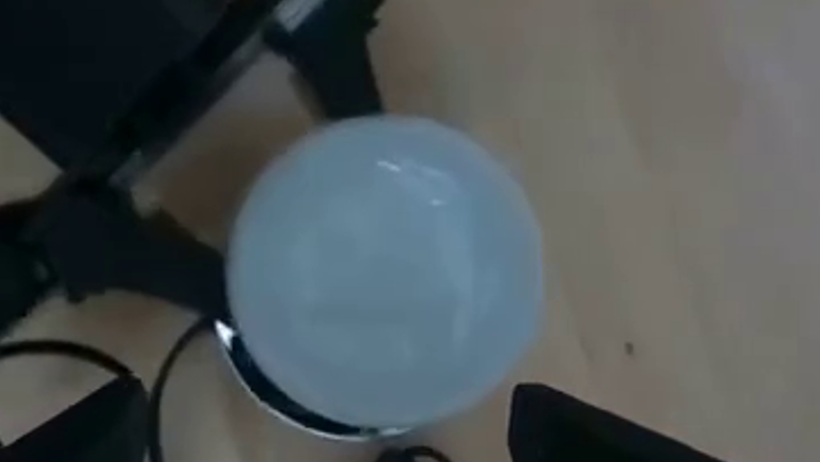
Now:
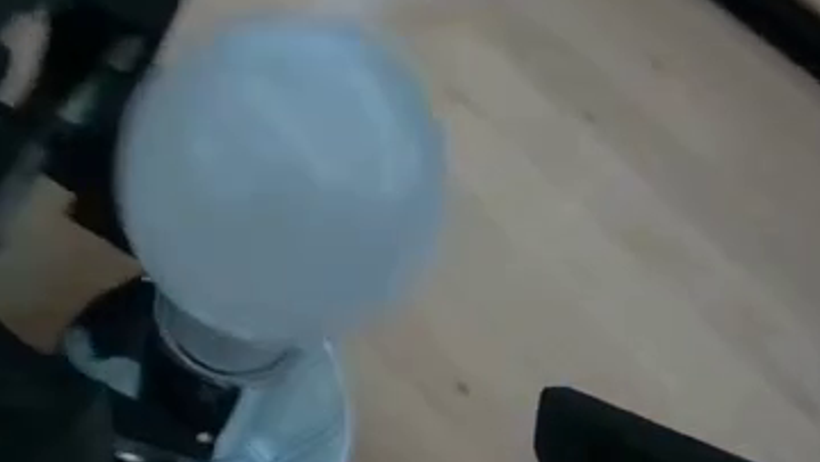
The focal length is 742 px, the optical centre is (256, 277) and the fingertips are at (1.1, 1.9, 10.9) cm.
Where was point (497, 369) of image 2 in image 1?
[672, 340]
